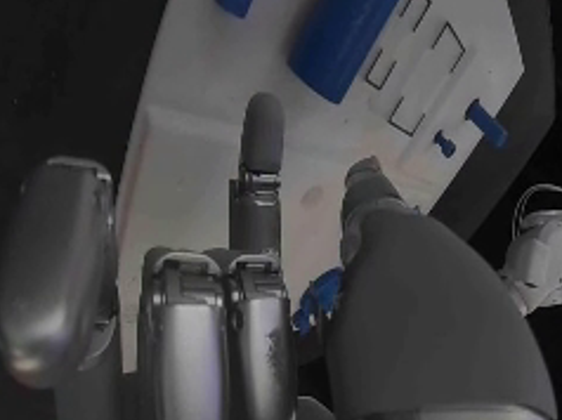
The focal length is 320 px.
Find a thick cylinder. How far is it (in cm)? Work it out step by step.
Position in the image: (355, 12)
Opposite edges: (314, 1), (376, 36)
Apparent span = sqrt((376 - 314)**2 + (36 - 1)**2) = 71 px
Actual span ~ 3.0 cm
Depth = focal length * actual span / apparent span = 320 * 3.0 / 71 = 13.5 cm
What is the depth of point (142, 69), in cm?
12.5
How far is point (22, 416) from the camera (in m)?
0.215
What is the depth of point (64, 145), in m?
0.122
